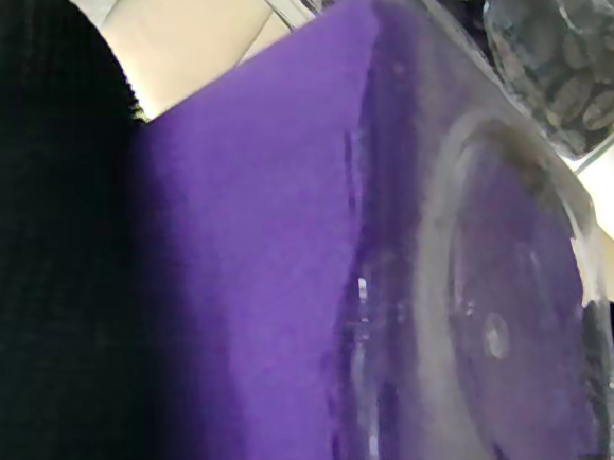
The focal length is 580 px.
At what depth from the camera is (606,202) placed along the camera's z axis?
0.40m

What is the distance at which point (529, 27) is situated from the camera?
11.1 centimetres

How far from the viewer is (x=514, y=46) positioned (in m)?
0.11

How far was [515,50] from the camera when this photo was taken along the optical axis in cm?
11.3

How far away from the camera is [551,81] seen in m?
0.12
